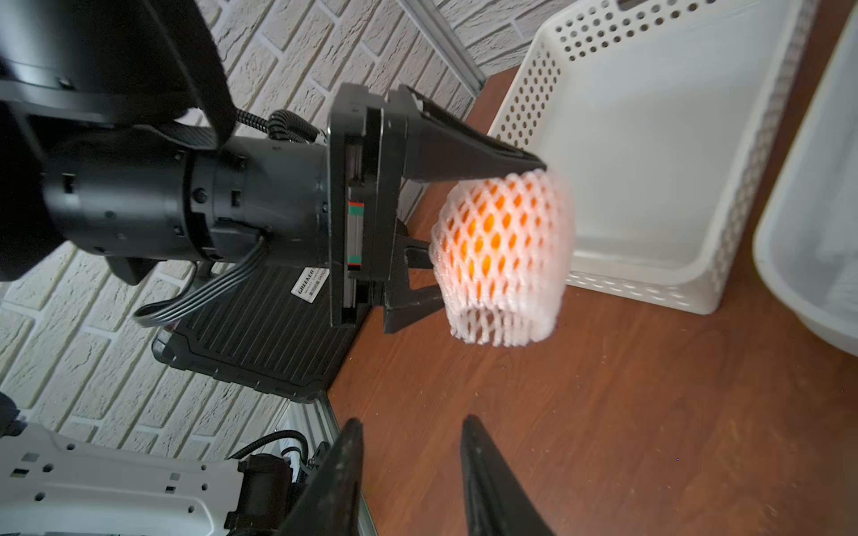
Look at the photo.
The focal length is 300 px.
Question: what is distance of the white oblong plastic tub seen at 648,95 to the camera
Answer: About 329 millimeters

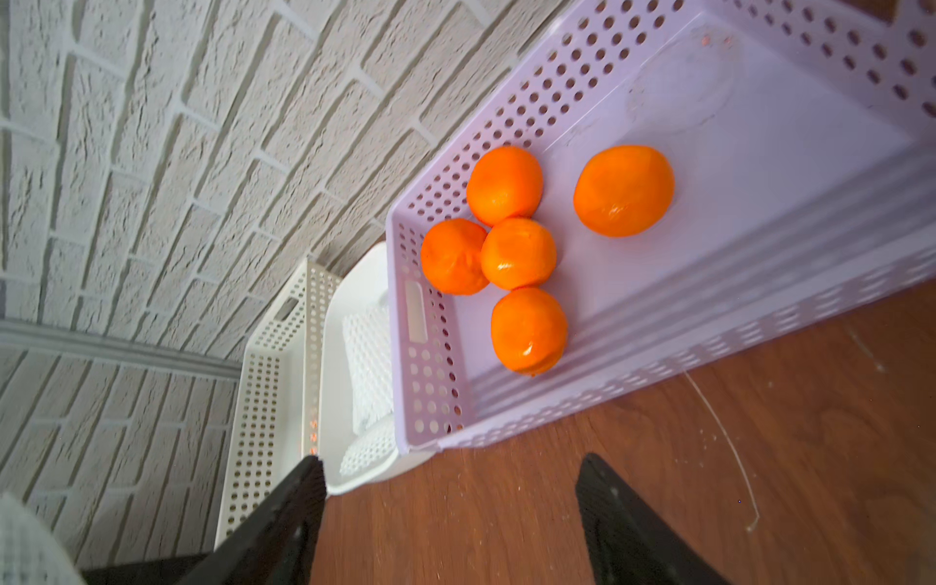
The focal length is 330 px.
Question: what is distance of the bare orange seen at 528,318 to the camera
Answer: About 241 millimeters

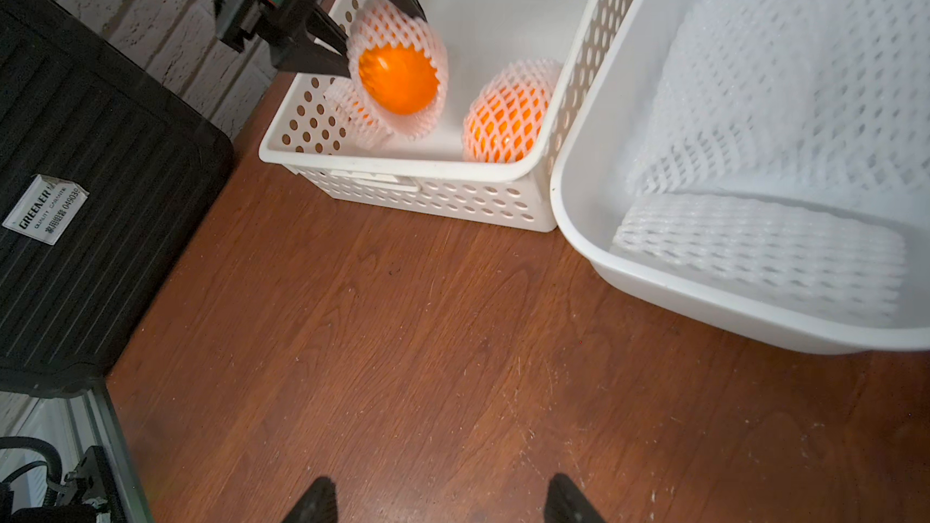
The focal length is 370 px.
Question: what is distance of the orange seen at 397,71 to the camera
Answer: About 235 millimeters

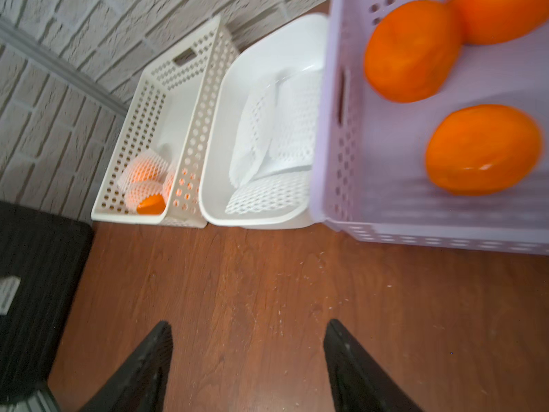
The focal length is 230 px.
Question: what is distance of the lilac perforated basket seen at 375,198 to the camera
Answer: About 223 millimeters

